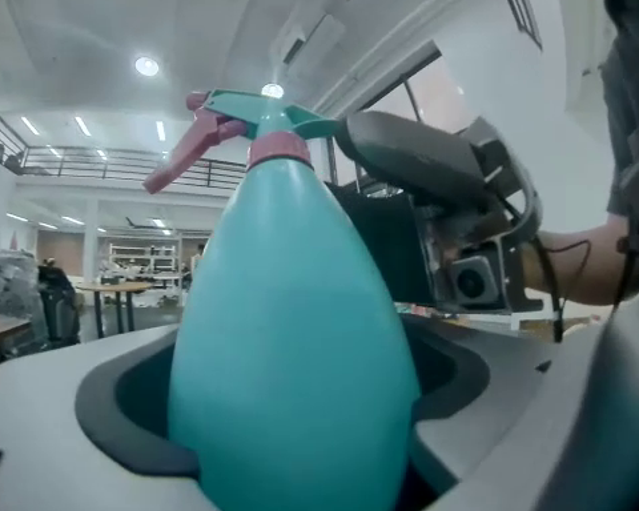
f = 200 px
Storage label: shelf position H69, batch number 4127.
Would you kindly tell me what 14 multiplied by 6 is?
14 multiplied by 6 is 84.
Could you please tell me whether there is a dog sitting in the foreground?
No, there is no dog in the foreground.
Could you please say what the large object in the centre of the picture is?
A spray bottle.
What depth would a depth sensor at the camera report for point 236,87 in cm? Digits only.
268.4
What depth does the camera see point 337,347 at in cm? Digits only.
4.8
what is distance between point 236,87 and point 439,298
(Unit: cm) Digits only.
430.4
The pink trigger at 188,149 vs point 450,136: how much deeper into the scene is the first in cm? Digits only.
3.3
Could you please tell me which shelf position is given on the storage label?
The shelf position given is H69.
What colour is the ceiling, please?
The ceiling is white.
